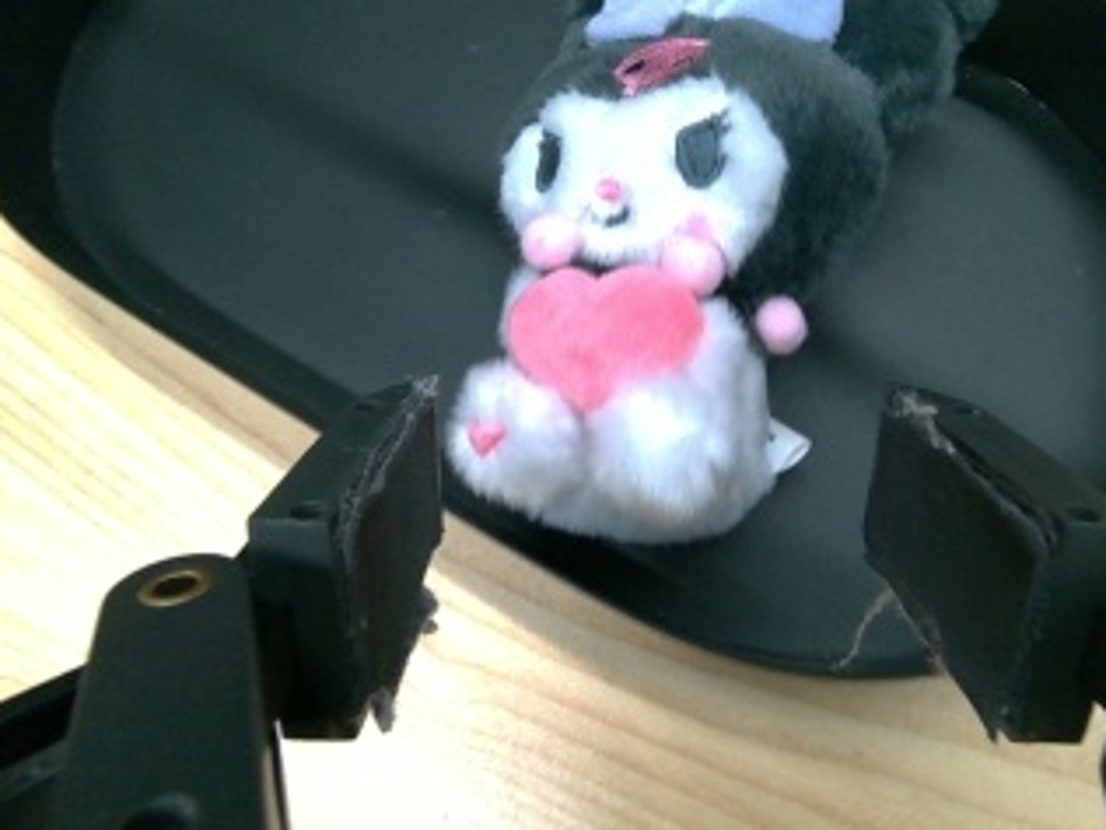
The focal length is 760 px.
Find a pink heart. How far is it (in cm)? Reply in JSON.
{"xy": [603, 330], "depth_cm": 12.1}
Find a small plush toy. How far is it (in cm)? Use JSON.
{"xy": [722, 103], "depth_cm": 12.7}
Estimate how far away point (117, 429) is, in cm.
18.3
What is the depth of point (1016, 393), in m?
0.159
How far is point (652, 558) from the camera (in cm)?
15.8
